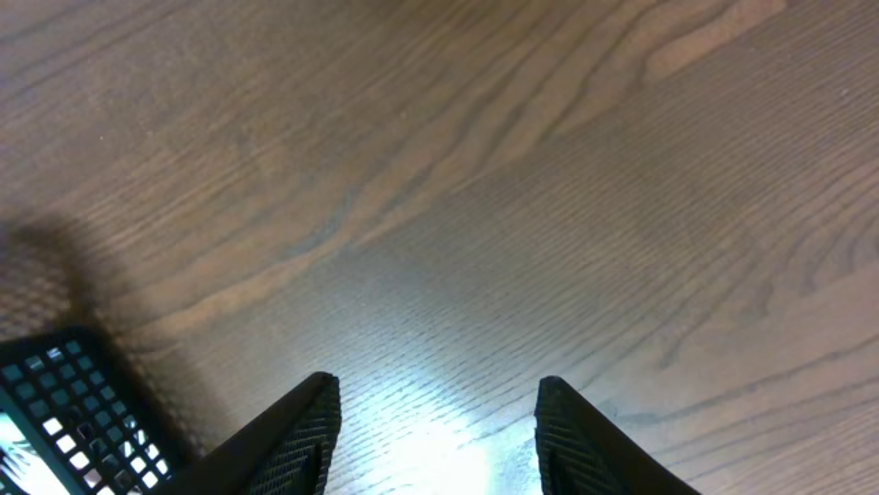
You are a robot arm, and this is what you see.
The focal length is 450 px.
### Checking: how far is the black basket at column 74, row 403 from my camera right now in cm?
About 26.5 centimetres.

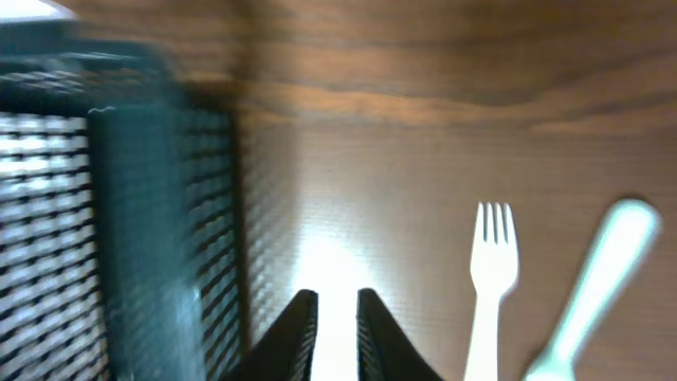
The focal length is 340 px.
### Checking: how far is the white spoon at column 630, row 223 from my camera right now in cm?
About 20.8 centimetres.

